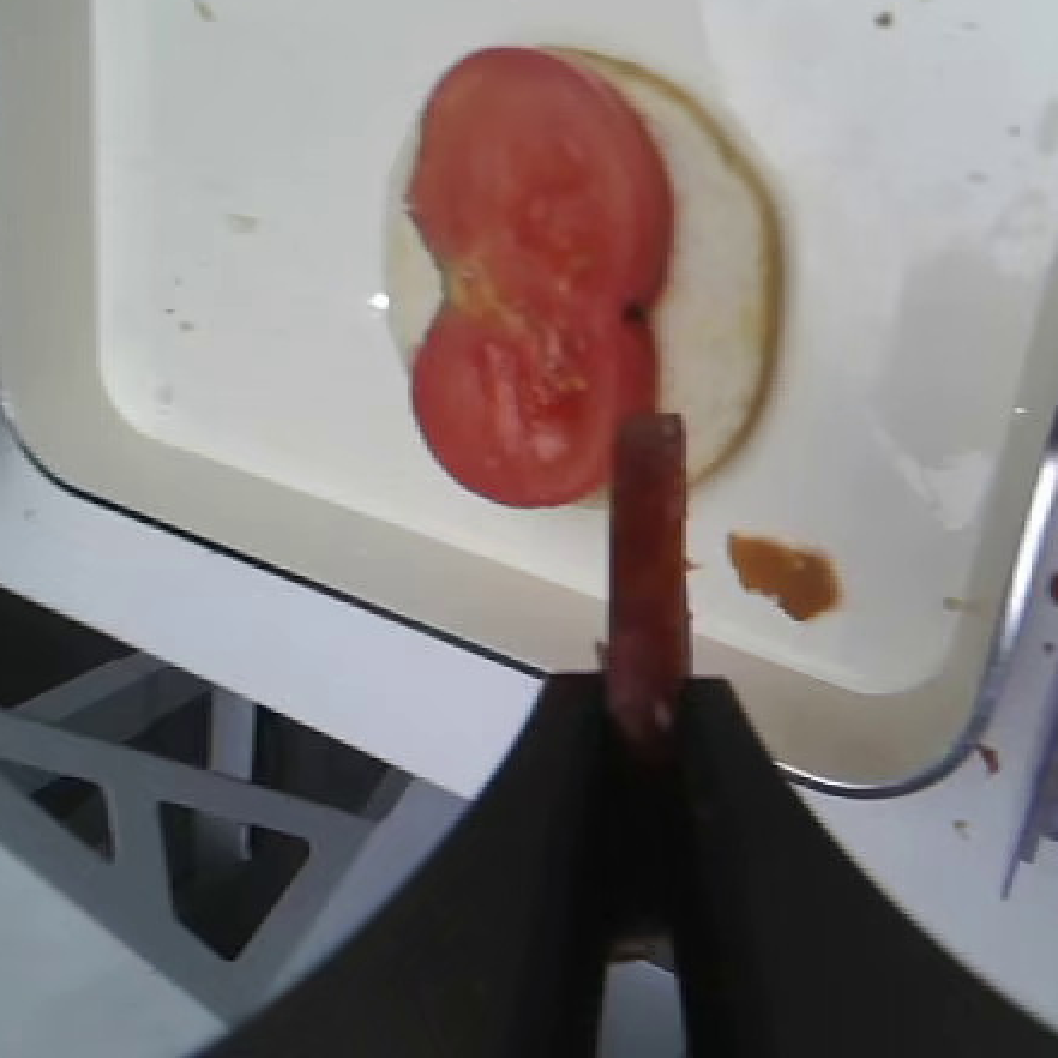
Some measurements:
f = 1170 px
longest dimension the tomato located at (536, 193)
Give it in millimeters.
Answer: About 89 millimeters.
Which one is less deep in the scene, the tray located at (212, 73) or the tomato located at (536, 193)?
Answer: The tomato.
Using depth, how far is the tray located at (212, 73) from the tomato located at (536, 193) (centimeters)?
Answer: About 10.3 centimeters.
